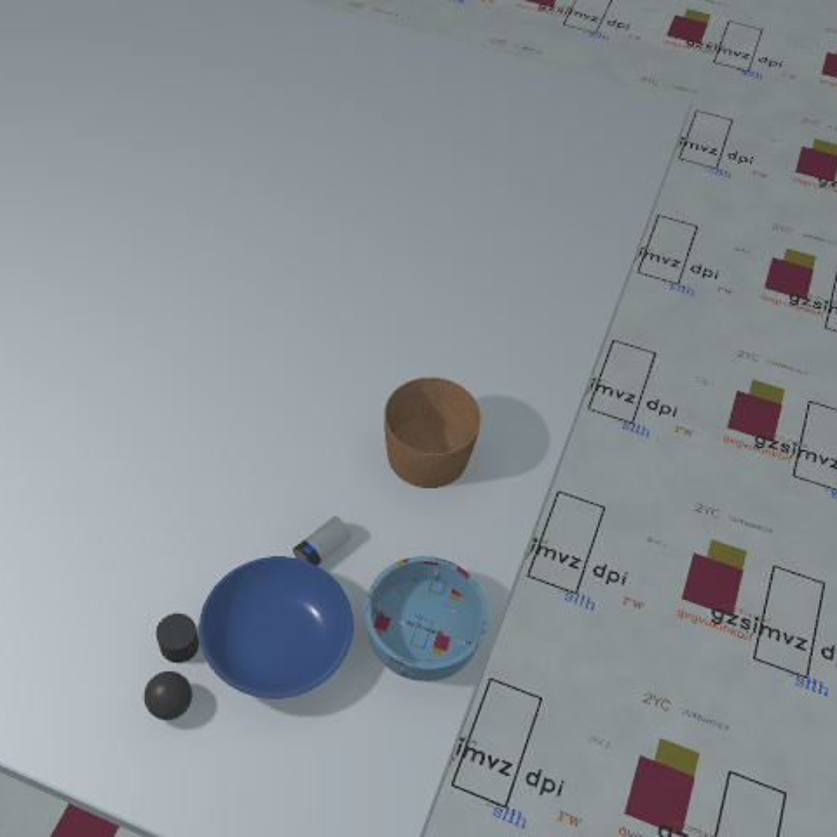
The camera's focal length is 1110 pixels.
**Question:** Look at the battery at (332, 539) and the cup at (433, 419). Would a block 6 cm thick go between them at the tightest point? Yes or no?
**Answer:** yes

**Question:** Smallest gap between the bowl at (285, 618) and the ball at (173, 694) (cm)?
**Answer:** 2 cm

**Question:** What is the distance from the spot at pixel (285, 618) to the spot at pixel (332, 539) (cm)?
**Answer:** 8 cm

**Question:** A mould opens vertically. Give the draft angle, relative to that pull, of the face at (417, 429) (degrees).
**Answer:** 89°

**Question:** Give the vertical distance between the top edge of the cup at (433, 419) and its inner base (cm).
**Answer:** 6 cm

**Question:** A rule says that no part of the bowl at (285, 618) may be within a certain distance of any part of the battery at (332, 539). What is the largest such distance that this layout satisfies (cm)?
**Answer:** 1 cm

